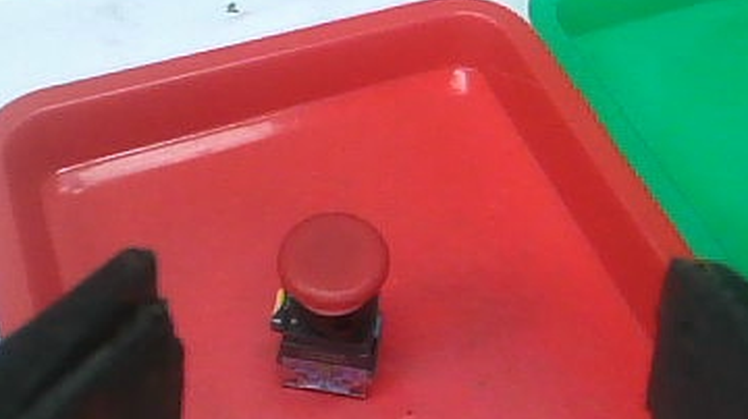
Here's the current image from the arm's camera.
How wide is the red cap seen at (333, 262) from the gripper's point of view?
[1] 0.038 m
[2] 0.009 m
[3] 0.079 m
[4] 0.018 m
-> 1
